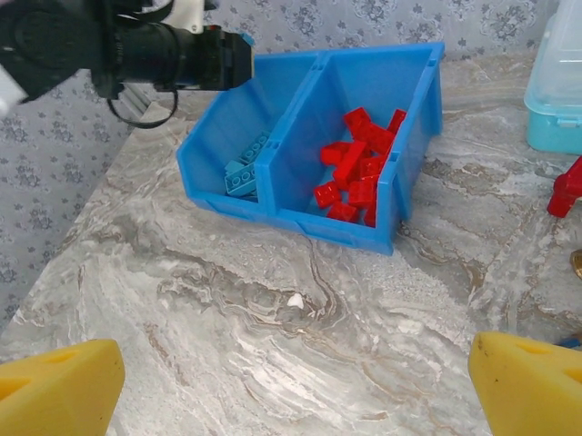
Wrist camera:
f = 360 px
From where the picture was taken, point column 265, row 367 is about 39.8 cm away.
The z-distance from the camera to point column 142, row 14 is 33.2 cm.
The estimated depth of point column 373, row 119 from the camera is 52.1 cm.
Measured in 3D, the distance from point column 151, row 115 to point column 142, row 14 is 52.3 cm.
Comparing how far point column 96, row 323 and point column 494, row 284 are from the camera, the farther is point column 96, row 323.
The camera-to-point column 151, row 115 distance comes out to 81.9 cm.
